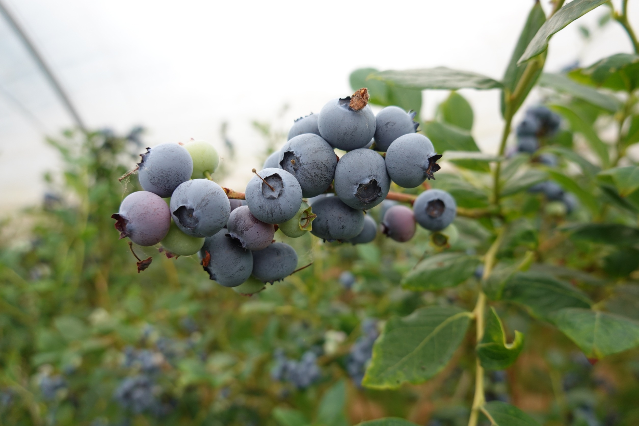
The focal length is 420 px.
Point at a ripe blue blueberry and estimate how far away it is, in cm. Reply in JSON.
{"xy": [309, 163], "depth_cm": 11.0}
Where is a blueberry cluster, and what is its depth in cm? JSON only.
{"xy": [283, 193], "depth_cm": 10.4}
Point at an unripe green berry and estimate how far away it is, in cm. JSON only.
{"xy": [181, 242], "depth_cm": 11.0}
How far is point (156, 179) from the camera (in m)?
0.108
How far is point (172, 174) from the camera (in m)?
0.109
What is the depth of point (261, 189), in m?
0.106
